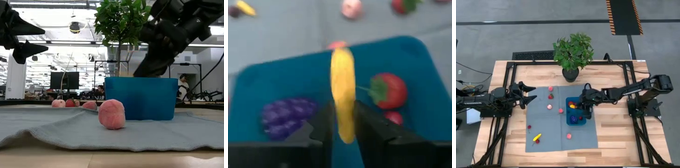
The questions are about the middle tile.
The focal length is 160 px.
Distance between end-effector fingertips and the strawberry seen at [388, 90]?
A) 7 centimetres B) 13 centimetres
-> A) 7 centimetres
